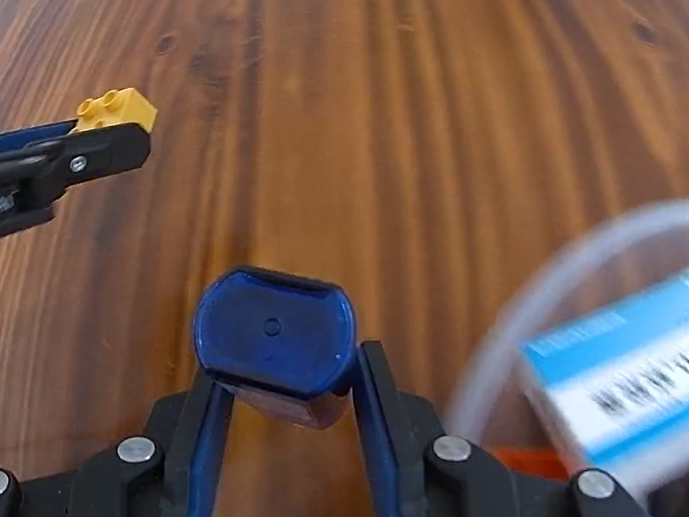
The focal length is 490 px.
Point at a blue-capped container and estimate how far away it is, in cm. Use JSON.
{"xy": [271, 336], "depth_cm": 8.5}
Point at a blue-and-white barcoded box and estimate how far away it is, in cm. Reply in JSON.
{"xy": [644, 386], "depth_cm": 11.6}
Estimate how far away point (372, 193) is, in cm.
23.7
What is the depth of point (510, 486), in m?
0.064
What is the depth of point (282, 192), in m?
0.253
